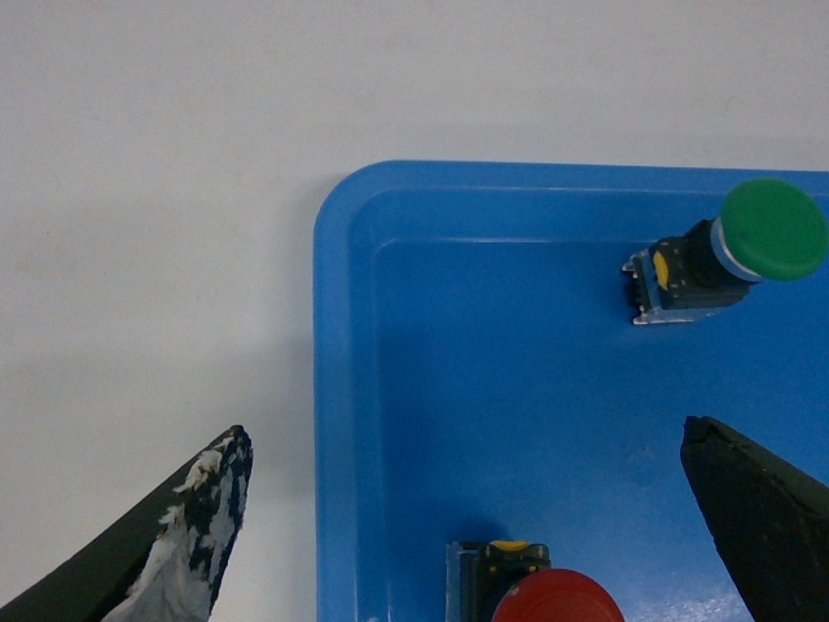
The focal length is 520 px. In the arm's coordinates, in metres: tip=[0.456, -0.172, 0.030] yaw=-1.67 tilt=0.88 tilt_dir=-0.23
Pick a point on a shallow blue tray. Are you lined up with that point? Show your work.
Shallow blue tray: at (496, 402)
Where the gripper would land if lowered straight down: (410, 473)
Offset right in the picture: about 0.036 m
Offset up in the picture: about 0.028 m
Picture right, in the arm's axes = (cos(yaw), sin(yaw)) = (cos(-1.67), sin(-1.67)) = (-0.099, -0.995)
Picture up, in the arm's axes = (-sin(yaw), cos(yaw)) = (0.995, -0.099)
Move = offset right * picture right + offset up * picture up = 0.036 * (-0.099, -0.995) + 0.028 * (0.995, -0.099) = (0.024, -0.039) m
Target = tip + move = (0.456, -0.172) + (0.024, -0.039) = (0.480, -0.211) m
Distance to move = sqrt(0.024^2 + (-0.039)^2) = 0.046 m
Lined up (within 0.02 m)? 0.046 >= 0.02, so no
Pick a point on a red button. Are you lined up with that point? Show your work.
Red button: at (557, 595)
Where the gripper would land if lowered straight down: (410, 473)
Offset right in the picture: about 0.029 m
Offset up in the picture: about -0.034 m
Picture right, in the arm's axes = (cos(yaw), sin(yaw)) = (cos(-1.67), sin(-1.67)) = (-0.099, -0.995)
Picture up, in the arm's axes = (-sin(yaw), cos(yaw)) = (0.995, -0.099)
Move = offset right * picture right + offset up * picture up = 0.029 * (-0.099, -0.995) + (-0.034) * (0.995, -0.099) = (-0.037, -0.025) m
Target = tip + move = (0.456, -0.172) + (-0.037, -0.025) = (0.419, -0.197) m
Distance to move = sqrt((-0.037)^2 + (-0.025)^2) = 0.045 m
Lined up (within 0.02 m)? 0.045 >= 0.02, so no
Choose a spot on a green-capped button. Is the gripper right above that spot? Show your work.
Green-capped button: at (775, 233)
Where the gripper would land if lowered straight down: (410, 473)
Offset right in the picture: about 0.117 m
Offset up in the picture: about 0.072 m
Picture right, in the arm's axes = (cos(yaw), sin(yaw)) = (cos(-1.67), sin(-1.67)) = (-0.099, -0.995)
Picture up, in the arm's axes = (-sin(yaw), cos(yaw)) = (0.995, -0.099)
Move = offset right * picture right + offset up * picture up = 0.117 * (-0.099, -0.995) + 0.072 * (0.995, -0.099) = (0.060, -0.124) m
Target = tip + move = (0.456, -0.172) + (0.060, -0.124) = (0.516, -0.296) m
Distance to move = sqrt(0.060^2 + (-0.124)^2) = 0.138 m
Lined up (within 0.02 m)? 0.138 >= 0.02, so no
